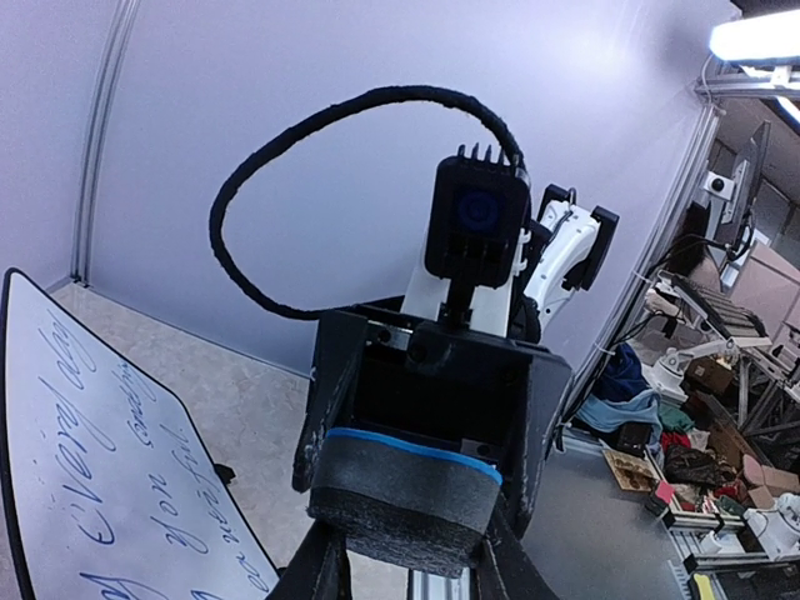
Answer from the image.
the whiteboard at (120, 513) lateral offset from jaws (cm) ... 19 left
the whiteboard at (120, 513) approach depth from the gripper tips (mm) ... 86
